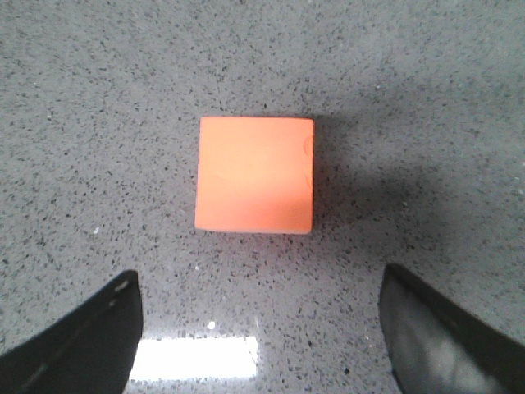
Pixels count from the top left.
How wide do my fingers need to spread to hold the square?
6.0 cm

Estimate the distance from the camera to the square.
21.1 cm

